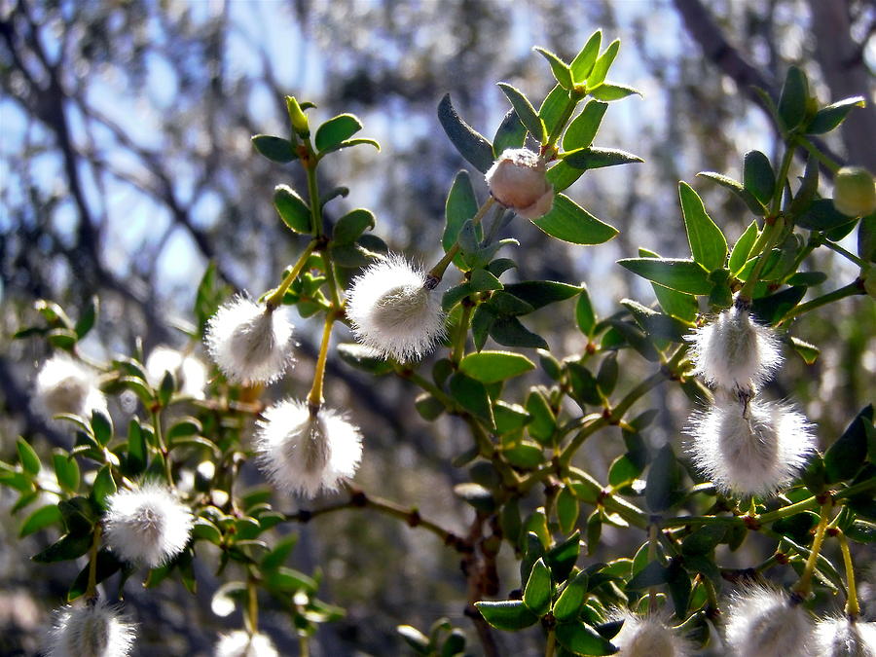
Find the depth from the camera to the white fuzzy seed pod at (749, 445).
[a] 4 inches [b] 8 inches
a
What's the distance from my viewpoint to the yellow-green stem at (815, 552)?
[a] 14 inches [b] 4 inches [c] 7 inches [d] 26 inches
b
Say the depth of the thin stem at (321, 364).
4 inches.
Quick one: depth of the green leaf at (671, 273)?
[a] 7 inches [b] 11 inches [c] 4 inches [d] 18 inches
c
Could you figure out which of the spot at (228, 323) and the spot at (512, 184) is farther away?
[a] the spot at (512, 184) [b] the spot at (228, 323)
b
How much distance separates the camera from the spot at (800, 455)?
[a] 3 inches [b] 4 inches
b
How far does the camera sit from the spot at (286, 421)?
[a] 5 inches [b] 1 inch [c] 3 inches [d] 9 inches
a
